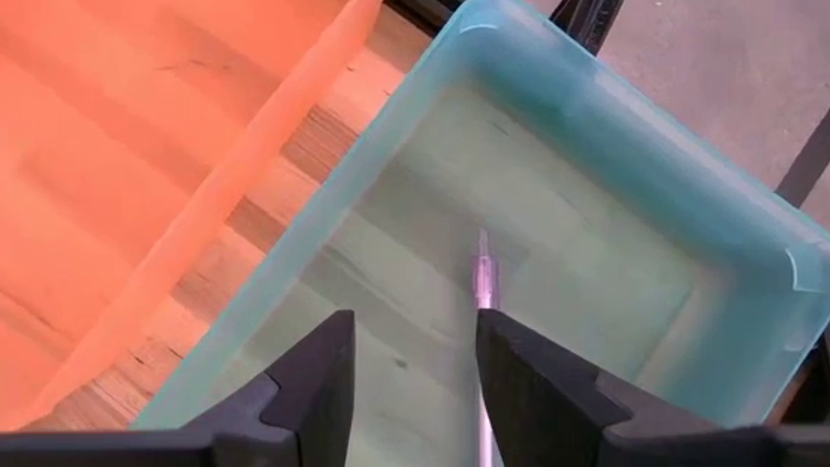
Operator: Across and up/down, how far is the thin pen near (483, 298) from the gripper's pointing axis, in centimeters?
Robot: 4.2 to the right, then 5.3 down
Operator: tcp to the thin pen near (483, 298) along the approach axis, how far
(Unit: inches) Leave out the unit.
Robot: 4.7
